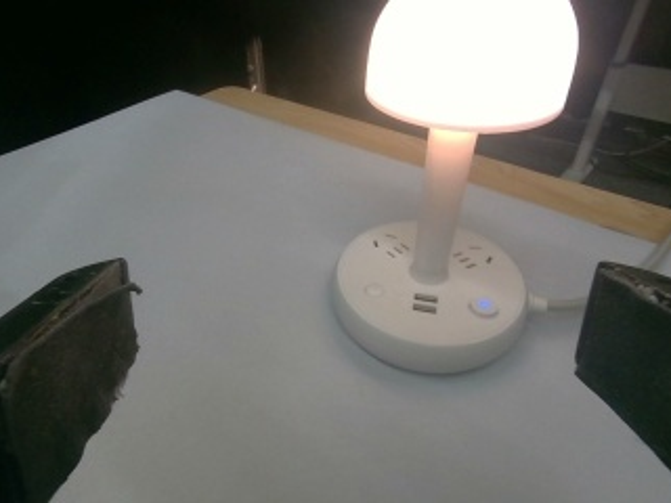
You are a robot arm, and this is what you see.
camera-to-point (233, 105) distance (centimeters)	61.5
nearer item, point (376, 430) vs point (5, 309)	point (376, 430)
depth reading for point (359, 483) (centimeters)	21.5
estimated 3D distance, point (307, 334) to point (233, 105) (centimeters)	43.2
